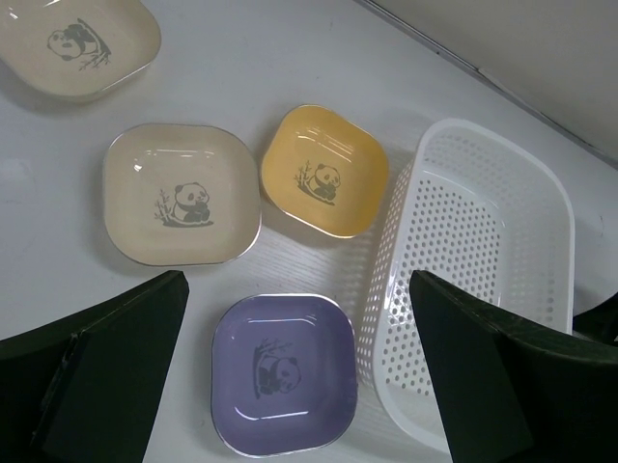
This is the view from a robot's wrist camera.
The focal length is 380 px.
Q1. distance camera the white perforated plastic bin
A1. Approximately 528 millimetres.

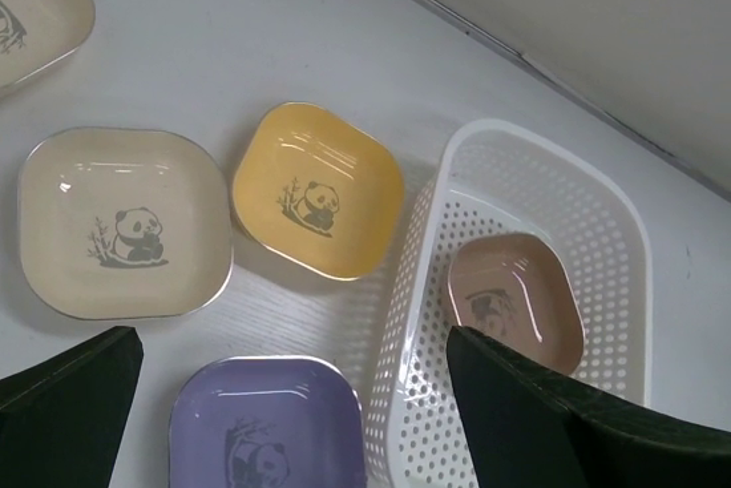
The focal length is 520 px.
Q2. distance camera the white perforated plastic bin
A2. Approximately 515 millimetres.

